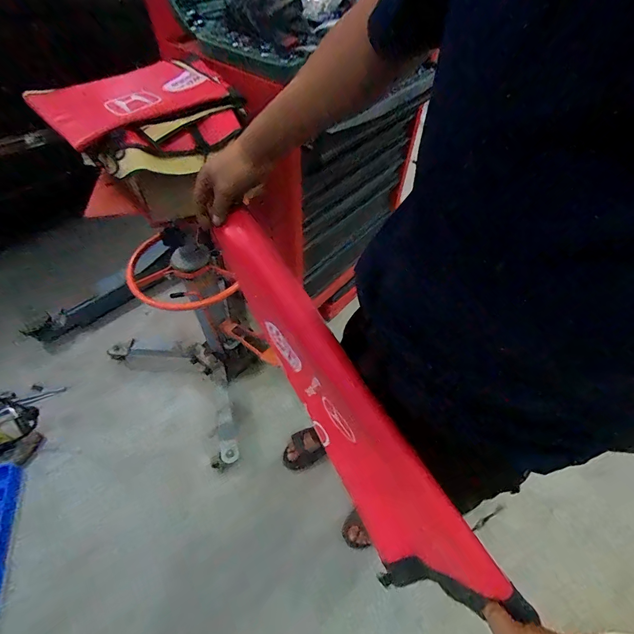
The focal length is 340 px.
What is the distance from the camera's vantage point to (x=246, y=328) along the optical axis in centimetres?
123.8

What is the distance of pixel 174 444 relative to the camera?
4.255 ft

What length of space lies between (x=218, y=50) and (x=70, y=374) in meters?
1.350

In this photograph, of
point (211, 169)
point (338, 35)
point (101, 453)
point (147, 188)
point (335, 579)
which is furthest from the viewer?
point (101, 453)

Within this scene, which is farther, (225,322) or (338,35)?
(225,322)

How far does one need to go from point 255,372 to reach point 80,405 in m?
0.750

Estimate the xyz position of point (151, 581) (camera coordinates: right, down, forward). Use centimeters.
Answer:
(-51.8, 83.1, 106.4)

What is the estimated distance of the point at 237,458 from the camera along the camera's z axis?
1.199 meters

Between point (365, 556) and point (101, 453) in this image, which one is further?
point (101, 453)

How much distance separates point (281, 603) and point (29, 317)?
140.5cm

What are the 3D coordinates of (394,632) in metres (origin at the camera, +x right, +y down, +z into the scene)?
(0.228, 0.930, 1.001)

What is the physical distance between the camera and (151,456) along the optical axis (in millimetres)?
1273

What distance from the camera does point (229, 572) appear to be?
1.110 m

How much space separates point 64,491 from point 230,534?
1.958ft

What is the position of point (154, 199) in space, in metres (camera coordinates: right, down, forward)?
(-0.356, -0.258, 0.741)

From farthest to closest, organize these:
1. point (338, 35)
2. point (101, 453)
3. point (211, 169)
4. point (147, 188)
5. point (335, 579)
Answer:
point (101, 453) > point (335, 579) > point (147, 188) > point (211, 169) > point (338, 35)

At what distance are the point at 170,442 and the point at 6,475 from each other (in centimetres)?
52.6

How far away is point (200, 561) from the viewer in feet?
3.639

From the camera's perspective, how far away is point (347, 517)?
3.937 ft

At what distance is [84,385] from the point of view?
1.439 m

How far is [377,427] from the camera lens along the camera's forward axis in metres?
0.495

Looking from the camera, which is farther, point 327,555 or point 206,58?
point 327,555

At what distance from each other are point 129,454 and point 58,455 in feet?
0.820
